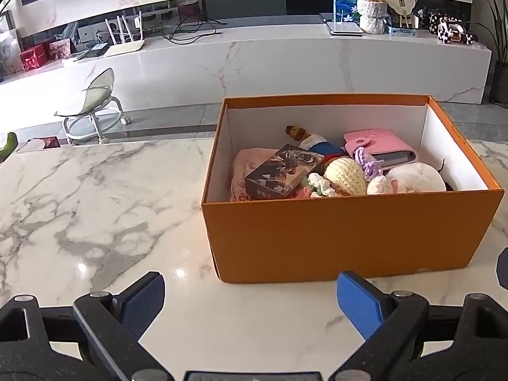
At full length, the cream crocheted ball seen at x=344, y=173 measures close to 4 cm.
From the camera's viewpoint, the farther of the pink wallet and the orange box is the pink wallet.
